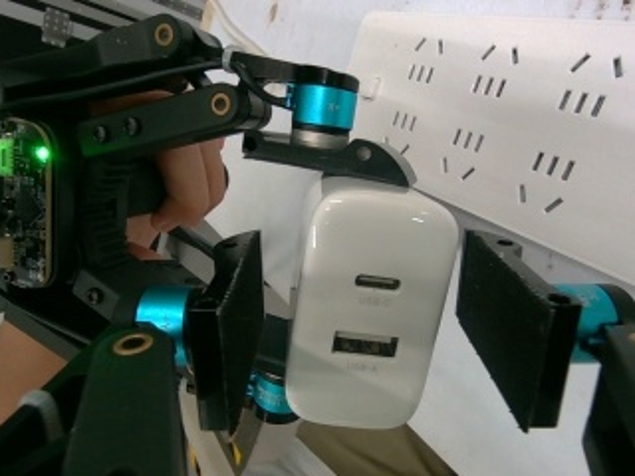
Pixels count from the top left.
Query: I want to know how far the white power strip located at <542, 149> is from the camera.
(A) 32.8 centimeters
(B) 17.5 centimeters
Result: B
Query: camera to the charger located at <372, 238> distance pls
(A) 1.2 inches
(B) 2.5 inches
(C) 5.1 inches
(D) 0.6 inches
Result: B
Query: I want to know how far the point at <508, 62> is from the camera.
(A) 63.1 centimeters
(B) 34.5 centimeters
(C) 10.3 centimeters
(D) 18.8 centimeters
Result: D
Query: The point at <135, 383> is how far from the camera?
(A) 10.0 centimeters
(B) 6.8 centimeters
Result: B
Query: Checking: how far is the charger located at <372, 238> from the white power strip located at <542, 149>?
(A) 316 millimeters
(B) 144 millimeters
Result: B
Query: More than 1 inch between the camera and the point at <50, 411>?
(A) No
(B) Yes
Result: B
